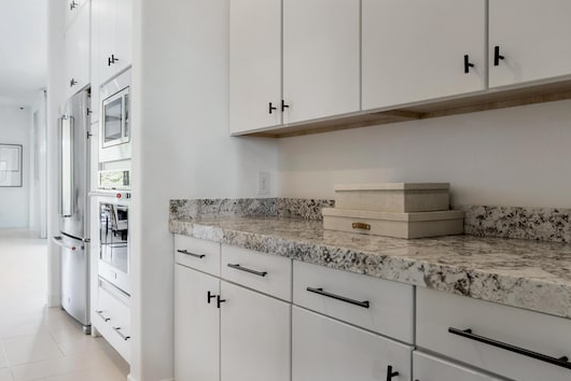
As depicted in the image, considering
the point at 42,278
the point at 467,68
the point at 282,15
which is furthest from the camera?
the point at 42,278

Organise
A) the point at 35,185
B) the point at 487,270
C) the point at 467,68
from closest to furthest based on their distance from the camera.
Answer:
the point at 487,270 < the point at 467,68 < the point at 35,185

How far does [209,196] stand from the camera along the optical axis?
7.35ft

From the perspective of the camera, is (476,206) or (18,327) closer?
(476,206)

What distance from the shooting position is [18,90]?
352 inches

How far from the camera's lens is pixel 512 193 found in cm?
148

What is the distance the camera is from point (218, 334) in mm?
1757

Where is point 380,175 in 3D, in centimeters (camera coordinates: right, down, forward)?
(42, -6, 194)

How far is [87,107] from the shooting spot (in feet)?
10.1

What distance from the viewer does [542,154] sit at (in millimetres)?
1411

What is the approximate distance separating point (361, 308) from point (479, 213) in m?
0.67

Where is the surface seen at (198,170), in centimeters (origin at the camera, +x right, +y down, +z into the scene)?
(-43, -10, 221)

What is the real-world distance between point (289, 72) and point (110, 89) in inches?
47.8

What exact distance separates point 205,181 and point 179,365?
893 mm

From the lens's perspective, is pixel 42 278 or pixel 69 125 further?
pixel 42 278

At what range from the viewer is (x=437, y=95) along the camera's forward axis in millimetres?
1383

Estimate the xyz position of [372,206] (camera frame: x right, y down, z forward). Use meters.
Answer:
(0.31, 0.06, 1.61)

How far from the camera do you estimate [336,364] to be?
123cm

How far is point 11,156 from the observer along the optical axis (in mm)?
10567

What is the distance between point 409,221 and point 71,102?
294cm

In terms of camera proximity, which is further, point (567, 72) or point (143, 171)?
point (143, 171)

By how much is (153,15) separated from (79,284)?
6.90ft

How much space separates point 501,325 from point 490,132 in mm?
880
